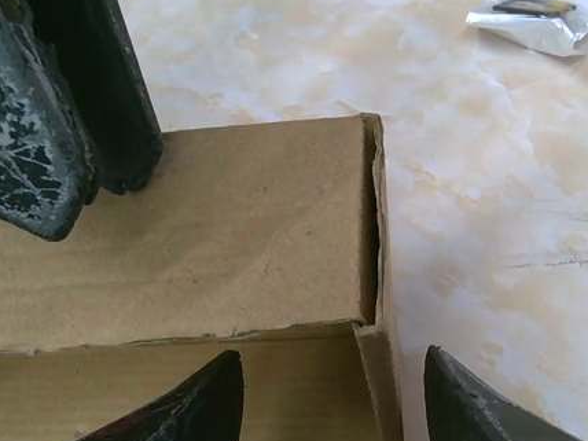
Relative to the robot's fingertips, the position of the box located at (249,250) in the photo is higher.
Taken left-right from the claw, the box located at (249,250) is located 0.5 inches to the left.
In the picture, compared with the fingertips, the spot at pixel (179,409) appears lower.
